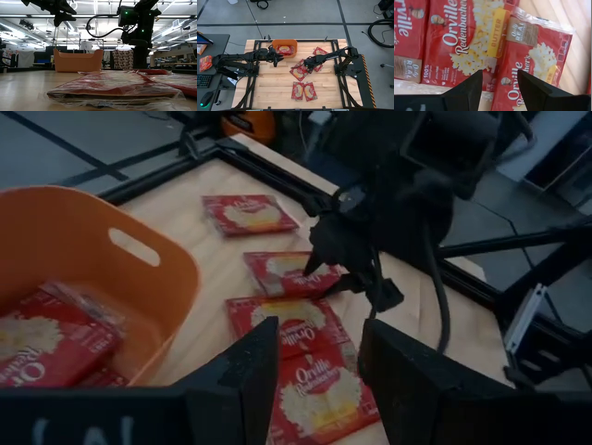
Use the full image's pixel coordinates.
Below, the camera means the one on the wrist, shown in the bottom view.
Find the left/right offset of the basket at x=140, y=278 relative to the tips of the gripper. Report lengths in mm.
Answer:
Left: 175 mm
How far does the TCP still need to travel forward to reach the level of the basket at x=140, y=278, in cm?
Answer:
~19.4 cm
